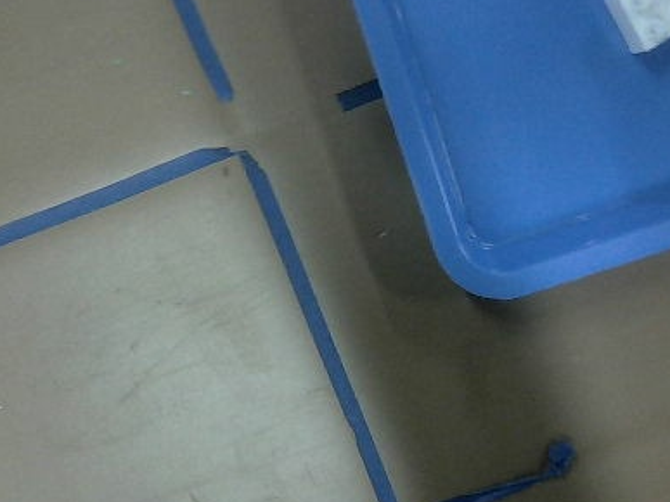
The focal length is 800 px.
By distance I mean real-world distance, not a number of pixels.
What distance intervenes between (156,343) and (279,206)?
105mm

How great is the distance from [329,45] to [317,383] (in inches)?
7.43

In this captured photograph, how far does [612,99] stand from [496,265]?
11.1 centimetres

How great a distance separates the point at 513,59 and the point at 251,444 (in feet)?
0.856

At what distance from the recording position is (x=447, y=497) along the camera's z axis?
474 millimetres

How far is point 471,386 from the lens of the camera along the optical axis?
1.516 ft

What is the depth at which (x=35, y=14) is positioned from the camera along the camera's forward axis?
422mm

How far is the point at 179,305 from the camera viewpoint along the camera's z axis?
17.73 inches

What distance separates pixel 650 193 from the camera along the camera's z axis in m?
0.442

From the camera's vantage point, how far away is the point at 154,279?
44.7 cm

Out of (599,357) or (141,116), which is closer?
(141,116)

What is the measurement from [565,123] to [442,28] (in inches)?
3.33

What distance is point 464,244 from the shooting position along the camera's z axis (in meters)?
0.419

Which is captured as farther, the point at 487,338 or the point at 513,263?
the point at 487,338

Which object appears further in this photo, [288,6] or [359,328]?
[359,328]

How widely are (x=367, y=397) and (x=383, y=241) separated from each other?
0.091m

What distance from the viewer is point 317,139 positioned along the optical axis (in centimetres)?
43.6

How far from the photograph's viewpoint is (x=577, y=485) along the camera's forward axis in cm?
47.4

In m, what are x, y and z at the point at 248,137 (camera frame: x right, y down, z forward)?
(-0.047, -0.062, 0.435)

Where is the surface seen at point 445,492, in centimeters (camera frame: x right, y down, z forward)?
(6.5, 14.3, 47.3)

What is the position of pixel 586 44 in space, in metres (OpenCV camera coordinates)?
(0.134, -0.111, 0.428)
